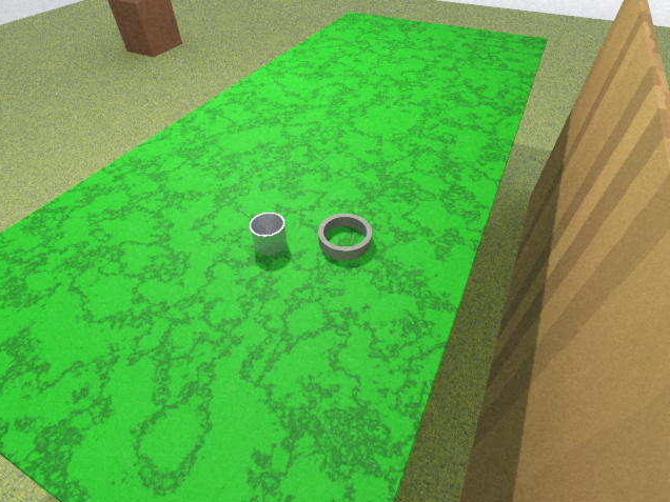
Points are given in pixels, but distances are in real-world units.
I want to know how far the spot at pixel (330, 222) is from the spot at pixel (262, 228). 12.1 centimetres
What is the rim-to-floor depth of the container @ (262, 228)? 4.6 centimetres
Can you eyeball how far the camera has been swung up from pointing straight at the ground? 43 degrees
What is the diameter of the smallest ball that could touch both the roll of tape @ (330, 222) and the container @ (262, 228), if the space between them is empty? 5.6 centimetres
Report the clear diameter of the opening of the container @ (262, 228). 5.5 centimetres
